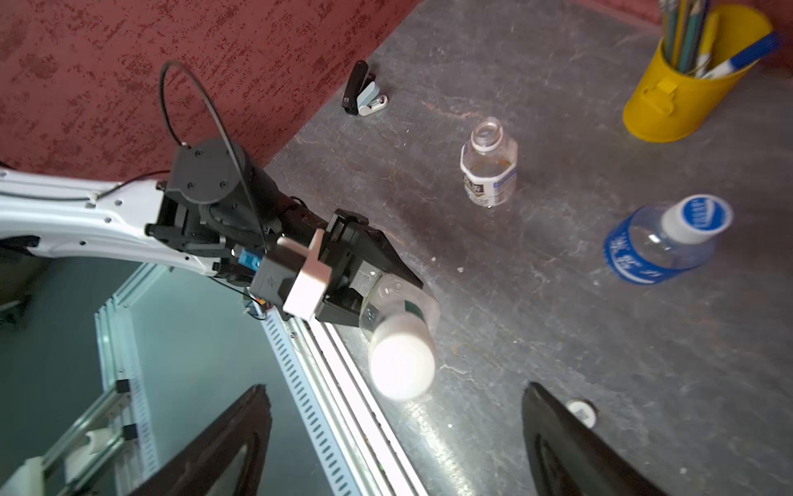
Suppose the small white cap located at 698,218 is dragged straight away from the wide white cap located at 400,346. Which way does it move in the camera's view, left or right?
=> right
Between the small white cap located at 698,218 and the wide white cap located at 400,346, which would min() with key set to pixel x return, the wide white cap located at 400,346 or the small white cap located at 698,218?
=> the wide white cap
After a quarter turn clockwise of the image, which of the wide white cap located at 400,346 or the small white cap located at 698,218 lies closer to the left edge?
=> the wide white cap
